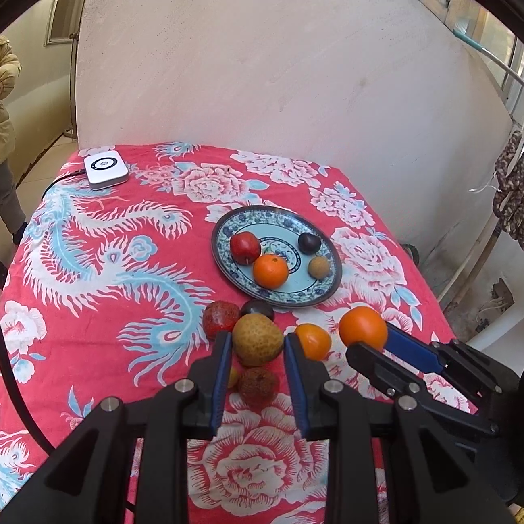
Operator: Is the red apple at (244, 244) narrow enough to fit between fingers with a 6 cm opening?
Robot: yes
Operator: For the brown fruit at (257, 339) to reach the dark fruit at (221, 315), which depth direction relative to the camera is needed: farther or closer?
Robot: farther
Operator: The blue-patterned plate at (277, 228) stays put while the brown fruit at (257, 339) is moved to it. Is that move closer to the camera or farther from the camera?
Robot: farther
